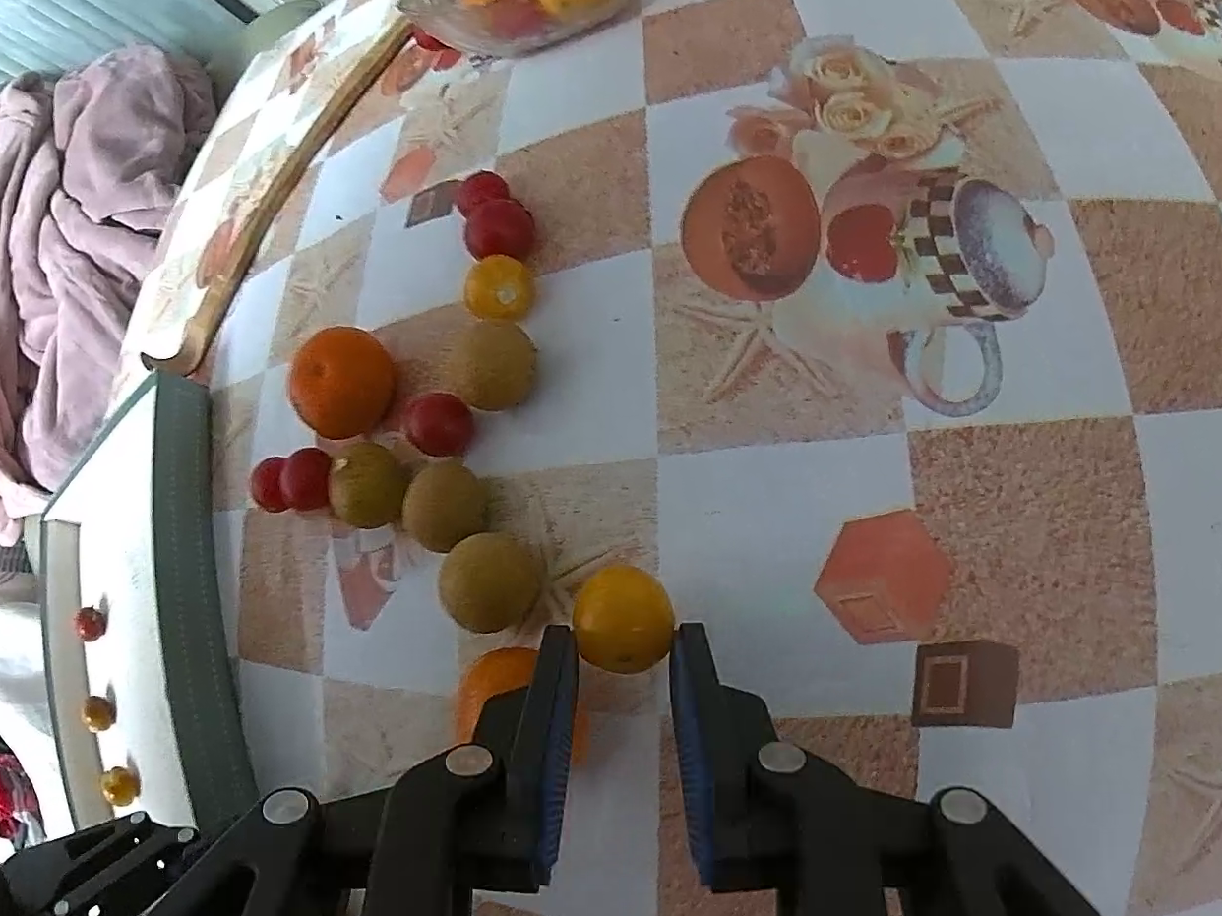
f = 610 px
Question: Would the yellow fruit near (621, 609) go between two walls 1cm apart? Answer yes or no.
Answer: no

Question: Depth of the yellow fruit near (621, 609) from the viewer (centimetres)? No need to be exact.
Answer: 12

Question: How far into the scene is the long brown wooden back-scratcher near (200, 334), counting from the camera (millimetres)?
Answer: 280

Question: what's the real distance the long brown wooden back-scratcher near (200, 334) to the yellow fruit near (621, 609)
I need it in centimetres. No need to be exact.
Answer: 31

